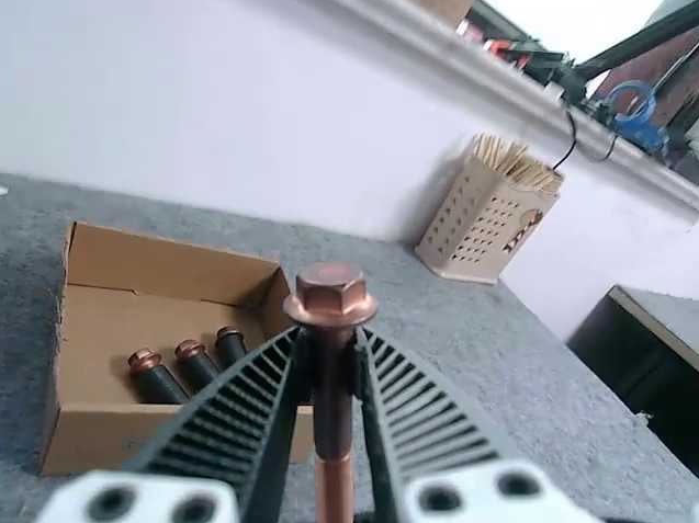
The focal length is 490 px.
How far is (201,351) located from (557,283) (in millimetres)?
852

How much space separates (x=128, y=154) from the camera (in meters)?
0.453

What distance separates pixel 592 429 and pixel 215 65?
0.532m

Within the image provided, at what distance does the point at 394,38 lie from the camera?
0.500 metres

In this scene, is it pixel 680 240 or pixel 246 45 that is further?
pixel 680 240

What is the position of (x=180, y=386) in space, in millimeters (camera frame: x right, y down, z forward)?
(-103, 76, 303)

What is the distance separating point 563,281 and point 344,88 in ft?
2.306

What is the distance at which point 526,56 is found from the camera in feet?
2.065

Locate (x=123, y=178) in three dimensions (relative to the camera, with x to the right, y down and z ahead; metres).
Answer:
(-0.211, -0.078, 0.464)

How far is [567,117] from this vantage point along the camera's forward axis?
672 mm

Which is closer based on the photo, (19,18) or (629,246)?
(19,18)

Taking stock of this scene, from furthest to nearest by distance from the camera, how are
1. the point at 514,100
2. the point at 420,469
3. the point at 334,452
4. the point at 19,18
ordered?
the point at 514,100, the point at 19,18, the point at 334,452, the point at 420,469

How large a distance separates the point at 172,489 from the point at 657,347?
137.4 cm

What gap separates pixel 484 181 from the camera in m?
0.629

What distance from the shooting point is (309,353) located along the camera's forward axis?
0.123 metres

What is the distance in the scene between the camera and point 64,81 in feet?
1.296

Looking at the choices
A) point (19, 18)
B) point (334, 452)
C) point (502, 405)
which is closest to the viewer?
point (334, 452)

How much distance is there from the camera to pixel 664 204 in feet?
3.335

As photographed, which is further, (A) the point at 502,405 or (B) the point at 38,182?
(A) the point at 502,405

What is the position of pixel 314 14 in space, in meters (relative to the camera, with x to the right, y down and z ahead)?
(-0.032, -0.224, 0.451)

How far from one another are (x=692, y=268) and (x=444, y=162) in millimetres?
1067

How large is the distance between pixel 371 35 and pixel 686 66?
1.316 meters

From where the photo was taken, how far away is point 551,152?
0.732 meters
